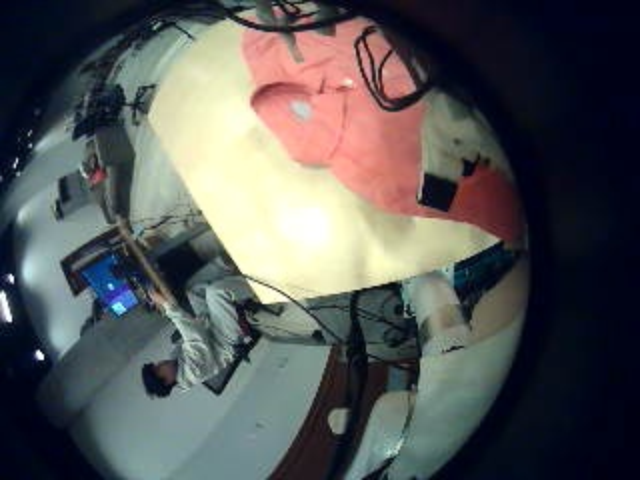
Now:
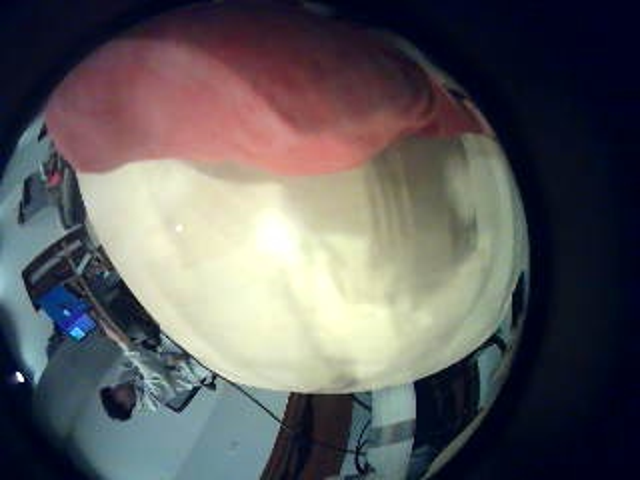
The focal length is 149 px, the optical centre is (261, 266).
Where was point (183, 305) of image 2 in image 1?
[252, 189]
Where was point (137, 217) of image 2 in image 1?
[232, 135]
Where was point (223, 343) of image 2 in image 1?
[277, 220]
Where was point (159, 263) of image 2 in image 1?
[242, 159]
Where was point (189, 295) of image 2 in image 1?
[259, 175]
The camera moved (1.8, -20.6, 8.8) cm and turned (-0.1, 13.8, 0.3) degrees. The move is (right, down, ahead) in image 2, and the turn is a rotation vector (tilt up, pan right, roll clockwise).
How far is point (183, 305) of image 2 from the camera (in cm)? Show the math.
In image 1: (252, 189)
Lens distortion: too large to triangulate
Depth by eye ≈ 18.0 cm
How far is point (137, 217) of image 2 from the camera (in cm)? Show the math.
In image 1: (232, 135)
Lens distortion: too large to triangulate
Depth by eye ≈ 12.3 cm
